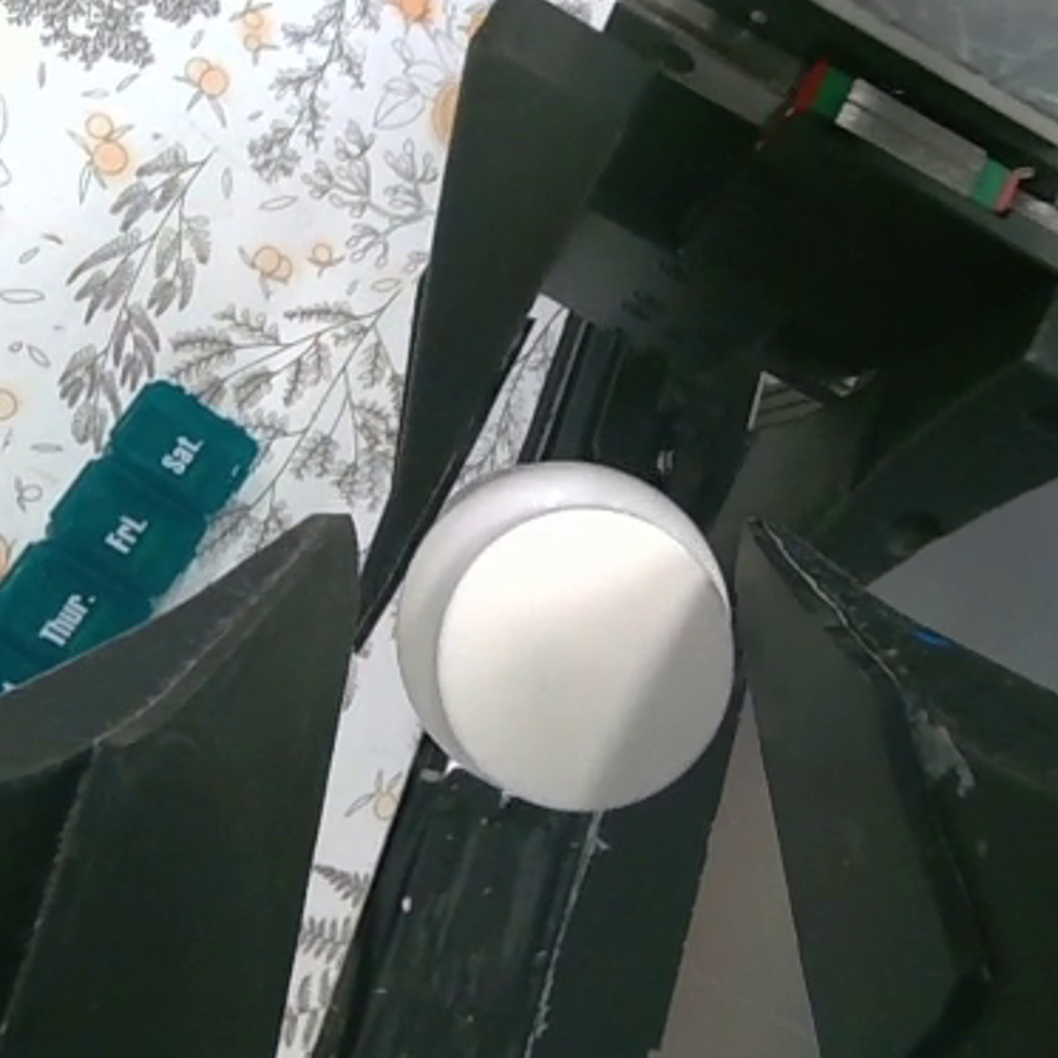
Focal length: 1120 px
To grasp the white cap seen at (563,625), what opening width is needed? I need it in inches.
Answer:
1.8 inches
